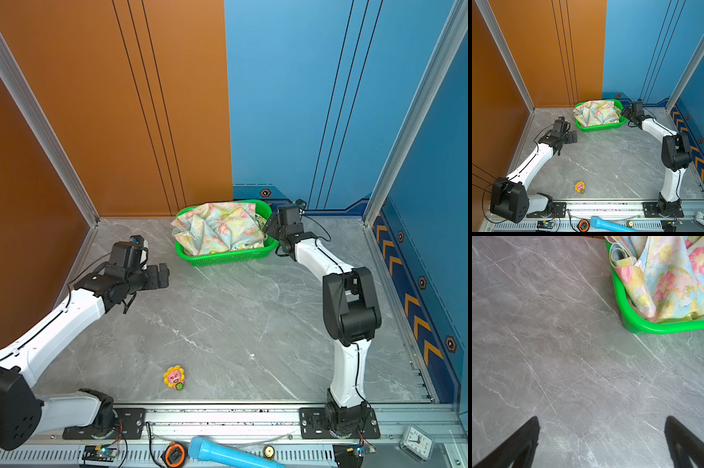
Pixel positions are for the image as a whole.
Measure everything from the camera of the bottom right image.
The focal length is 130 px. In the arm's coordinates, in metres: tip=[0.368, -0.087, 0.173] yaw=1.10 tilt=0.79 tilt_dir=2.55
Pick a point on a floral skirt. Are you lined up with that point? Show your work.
Floral skirt: pixel (679, 286)
Where the gripper would land, going straight down: (591, 407)
Error right in the picture ≈ 0.134 m
Error up in the picture ≈ 0.179 m
Picture right, in the arm's axes = (cos(yaw), sin(yaw)) = (cos(1.10), sin(1.10)) = (0.454, 0.891)
Picture up, in the arm's axes = (-sin(yaw), cos(yaw)) = (-0.891, 0.454)
Move = error right × picture right + error up × picture up = 0.134 × (0.454, 0.891) + 0.179 × (-0.891, 0.454) = (-0.099, 0.201) m
Target = tip + move = (0.368, -0.087) + (-0.099, 0.201) = (0.269, 0.114) m
Distance to move = √((-0.099)² + 0.201²) = 0.224 m
Lined up (within 0.02 m)? 0.224 ≥ 0.02, so no
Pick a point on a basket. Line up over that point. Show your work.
Basket: pixel (683, 327)
Where the gripper would land, going straight down: (591, 407)
Error right in the picture ≈ 0.139 m
Error up in the picture ≈ 0.115 m
Picture right, in the arm's axes = (cos(yaw), sin(yaw)) = (cos(1.10), sin(1.10)) = (0.454, 0.891)
Picture up, in the arm's axes = (-sin(yaw), cos(yaw)) = (-0.891, 0.454)
Move = error right × picture right + error up × picture up = 0.139 × (0.454, 0.891) + 0.115 × (-0.891, 0.454) = (-0.039, 0.176) m
Target = tip + move = (0.368, -0.087) + (-0.039, 0.176) = (0.329, 0.089) m
Distance to move = √((-0.039)² + 0.176²) = 0.180 m
Lined up before moving (within 0.02 m)? 0.180 ≥ 0.02, so no
